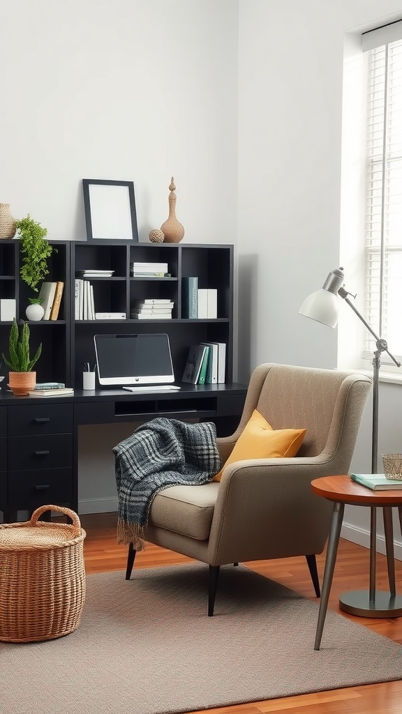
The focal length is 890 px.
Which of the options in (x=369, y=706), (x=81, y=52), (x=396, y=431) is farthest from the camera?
(x=81, y=52)

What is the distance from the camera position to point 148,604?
3.50m

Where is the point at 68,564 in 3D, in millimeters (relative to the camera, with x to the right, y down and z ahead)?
(-463, 724, 3104)

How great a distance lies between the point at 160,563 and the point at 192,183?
2325 mm

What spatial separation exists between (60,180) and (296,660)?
3.03 meters

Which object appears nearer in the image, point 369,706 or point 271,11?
point 369,706

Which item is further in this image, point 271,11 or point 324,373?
point 271,11

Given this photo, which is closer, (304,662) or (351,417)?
(304,662)

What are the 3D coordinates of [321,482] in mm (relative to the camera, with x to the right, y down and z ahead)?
(428, 448, 3166)

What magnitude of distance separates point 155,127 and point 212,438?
2.14 m

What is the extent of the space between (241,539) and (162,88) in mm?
2943

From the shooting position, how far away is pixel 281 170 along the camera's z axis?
5.01m

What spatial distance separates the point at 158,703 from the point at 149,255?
10.1 feet

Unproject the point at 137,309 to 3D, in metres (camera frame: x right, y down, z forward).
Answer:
(-0.36, -0.27, 5.05)

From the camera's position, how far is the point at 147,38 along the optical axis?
5.14 metres

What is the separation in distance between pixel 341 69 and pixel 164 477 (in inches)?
88.8

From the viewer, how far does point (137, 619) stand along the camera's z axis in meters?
3.33

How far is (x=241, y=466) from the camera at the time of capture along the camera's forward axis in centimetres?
332

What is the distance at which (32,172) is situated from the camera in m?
4.88

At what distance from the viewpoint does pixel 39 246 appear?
15.0 ft

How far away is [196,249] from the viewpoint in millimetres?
5363

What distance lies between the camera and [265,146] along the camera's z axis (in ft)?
16.9

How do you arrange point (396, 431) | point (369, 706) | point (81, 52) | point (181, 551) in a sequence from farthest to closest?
point (81, 52), point (396, 431), point (181, 551), point (369, 706)
